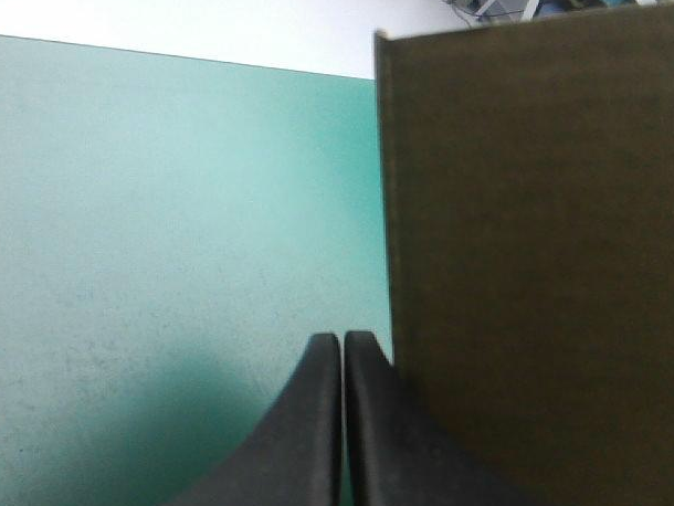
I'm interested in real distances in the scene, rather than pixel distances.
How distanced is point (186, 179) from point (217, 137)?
0.085 meters

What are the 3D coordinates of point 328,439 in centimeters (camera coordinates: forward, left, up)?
(8.0, 0.1, -2.7)

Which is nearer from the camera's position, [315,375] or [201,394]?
[315,375]

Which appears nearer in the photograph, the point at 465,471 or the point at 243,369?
the point at 465,471

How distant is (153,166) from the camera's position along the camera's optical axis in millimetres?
544

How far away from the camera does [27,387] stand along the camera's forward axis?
387 millimetres

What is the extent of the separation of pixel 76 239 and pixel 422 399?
43.4 centimetres

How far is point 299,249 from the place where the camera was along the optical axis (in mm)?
611

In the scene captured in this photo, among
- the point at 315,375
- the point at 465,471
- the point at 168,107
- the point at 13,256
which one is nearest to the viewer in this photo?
the point at 465,471

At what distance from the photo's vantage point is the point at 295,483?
0.067 meters

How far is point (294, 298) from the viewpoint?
0.569 meters

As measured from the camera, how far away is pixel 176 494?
405mm

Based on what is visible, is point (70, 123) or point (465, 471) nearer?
point (465, 471)

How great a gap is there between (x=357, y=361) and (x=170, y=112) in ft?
1.837

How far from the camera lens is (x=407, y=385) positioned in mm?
93

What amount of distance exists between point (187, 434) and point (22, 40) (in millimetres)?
406

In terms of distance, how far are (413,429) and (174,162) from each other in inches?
20.85

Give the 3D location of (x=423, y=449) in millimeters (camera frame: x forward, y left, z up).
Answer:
(74, -12, -26)

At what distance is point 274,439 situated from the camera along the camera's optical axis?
0.257 feet

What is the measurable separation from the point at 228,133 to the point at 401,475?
60.8 centimetres

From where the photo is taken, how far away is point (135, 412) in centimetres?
41.8

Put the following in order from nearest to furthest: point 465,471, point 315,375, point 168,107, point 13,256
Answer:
point 465,471
point 315,375
point 13,256
point 168,107

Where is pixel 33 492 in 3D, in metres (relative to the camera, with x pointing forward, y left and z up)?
(0.360, 0.194, -0.153)
